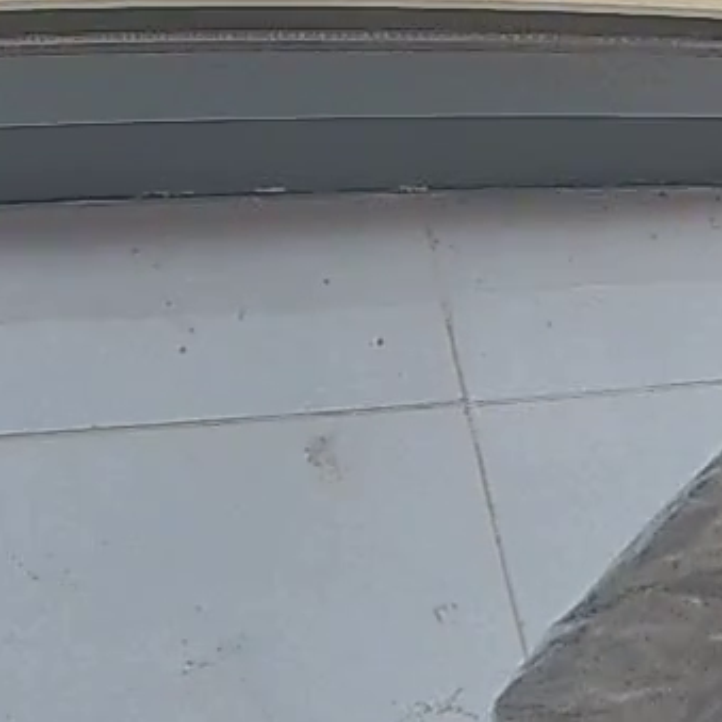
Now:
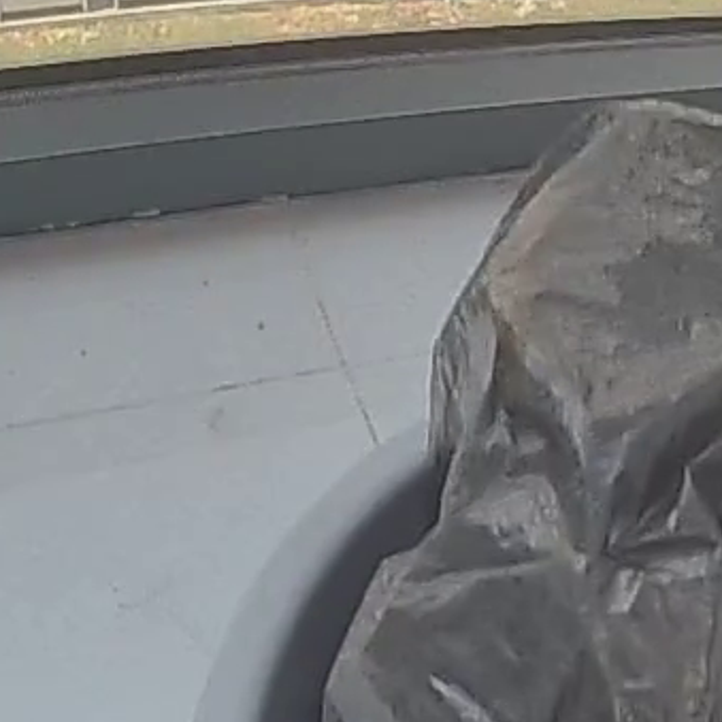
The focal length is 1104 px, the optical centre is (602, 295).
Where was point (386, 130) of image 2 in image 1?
[542, 128]
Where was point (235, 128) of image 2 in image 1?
[376, 109]
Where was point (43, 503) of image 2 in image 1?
[116, 527]
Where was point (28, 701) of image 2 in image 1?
out of view
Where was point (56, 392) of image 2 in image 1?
[144, 395]
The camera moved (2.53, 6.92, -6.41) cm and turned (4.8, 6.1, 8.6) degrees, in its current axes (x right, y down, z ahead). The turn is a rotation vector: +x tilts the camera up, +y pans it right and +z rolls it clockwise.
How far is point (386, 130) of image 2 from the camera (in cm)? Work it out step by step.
Match in image 1: (542, 128)
Lens distortion: small
Without the rotation = (542, 128) rotated by (-4.8, -6.1, -8.6) degrees = (407, 240)
Shift in y = 240 − 130 = 110 px
Pixels from centre = 240 − 295 = -55 px
Depth = (focal length × move down − pixels from centre × move ahead) / shift = (1104 × 6.92 − (-55) × (-6.41)) / 110 = (7639.68 − 352.55) / 110 = 7287.13 / 110 = 66.2 cm
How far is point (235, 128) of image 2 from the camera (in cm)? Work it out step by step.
Match in image 1: (376, 109)
Lens distortion: too large to triangulate
Depth ≈ 61.2 cm
